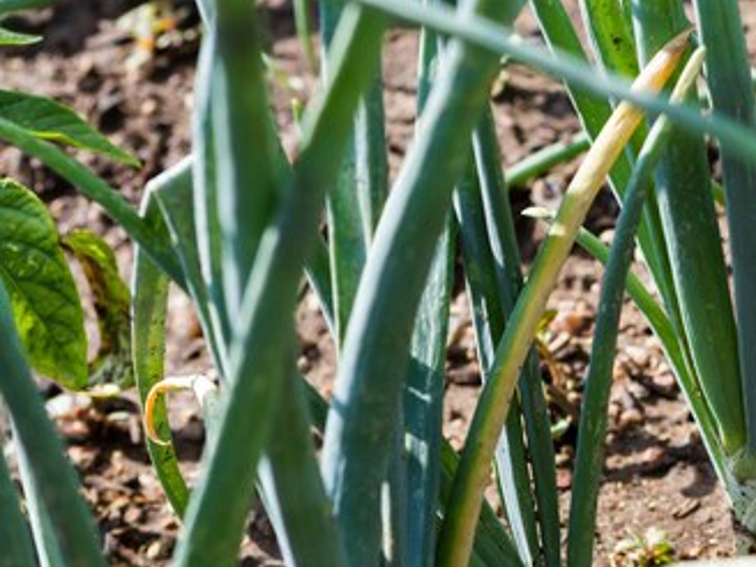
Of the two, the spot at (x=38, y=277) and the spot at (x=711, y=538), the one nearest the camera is the spot at (x=38, y=277).
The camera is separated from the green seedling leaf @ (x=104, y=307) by 1184 millimeters.
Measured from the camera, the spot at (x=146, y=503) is 1245 millimeters away.
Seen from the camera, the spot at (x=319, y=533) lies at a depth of 785 millimeters.
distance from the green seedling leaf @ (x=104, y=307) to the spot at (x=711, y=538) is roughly 289 millimeters
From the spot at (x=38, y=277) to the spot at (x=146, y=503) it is 284 millimeters.
